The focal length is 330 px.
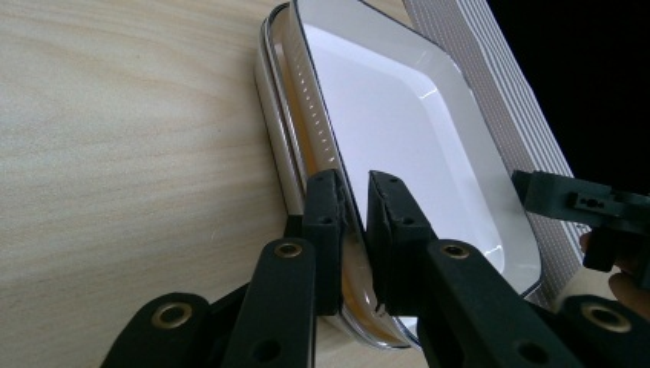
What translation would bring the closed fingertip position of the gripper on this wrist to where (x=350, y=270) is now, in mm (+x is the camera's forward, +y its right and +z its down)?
(-21, -3, 17)

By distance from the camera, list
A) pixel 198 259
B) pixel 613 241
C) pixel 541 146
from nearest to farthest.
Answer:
pixel 198 259, pixel 613 241, pixel 541 146

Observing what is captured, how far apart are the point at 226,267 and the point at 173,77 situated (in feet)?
0.247

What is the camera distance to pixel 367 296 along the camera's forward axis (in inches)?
3.49

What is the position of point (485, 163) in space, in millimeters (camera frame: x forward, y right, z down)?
(206, 99, -13)

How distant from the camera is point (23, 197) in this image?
8.7 cm

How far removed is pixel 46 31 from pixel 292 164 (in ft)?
0.291

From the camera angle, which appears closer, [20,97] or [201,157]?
[20,97]

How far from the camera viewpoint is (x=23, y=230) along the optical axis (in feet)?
0.278

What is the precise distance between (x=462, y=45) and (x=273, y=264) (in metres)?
0.378

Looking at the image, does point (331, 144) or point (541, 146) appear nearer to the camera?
point (331, 144)

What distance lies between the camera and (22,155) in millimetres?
90

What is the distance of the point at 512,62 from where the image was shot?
0.488 m

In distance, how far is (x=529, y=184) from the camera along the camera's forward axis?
7.32 inches

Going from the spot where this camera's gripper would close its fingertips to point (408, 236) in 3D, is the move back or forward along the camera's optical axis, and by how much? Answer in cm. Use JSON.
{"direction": "back", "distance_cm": 3.9}

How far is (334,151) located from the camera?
10.1 centimetres

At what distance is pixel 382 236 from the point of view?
81mm

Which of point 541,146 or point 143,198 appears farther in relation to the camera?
point 541,146

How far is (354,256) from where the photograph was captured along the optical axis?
9.2cm

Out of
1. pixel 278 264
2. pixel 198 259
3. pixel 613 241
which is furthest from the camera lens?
pixel 613 241

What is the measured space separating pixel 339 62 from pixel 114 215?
135 mm

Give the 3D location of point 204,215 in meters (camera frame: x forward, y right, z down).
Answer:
(0.116, -0.042, 0.011)

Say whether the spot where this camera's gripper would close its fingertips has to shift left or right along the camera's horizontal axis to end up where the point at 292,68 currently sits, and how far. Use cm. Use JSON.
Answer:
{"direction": "left", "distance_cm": 2.2}

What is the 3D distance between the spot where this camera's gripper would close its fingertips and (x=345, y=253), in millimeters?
23

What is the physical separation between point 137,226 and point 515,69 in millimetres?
534

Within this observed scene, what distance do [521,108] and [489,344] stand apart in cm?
45.6

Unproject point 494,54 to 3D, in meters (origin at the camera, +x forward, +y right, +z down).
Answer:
(0.438, 0.224, -0.172)
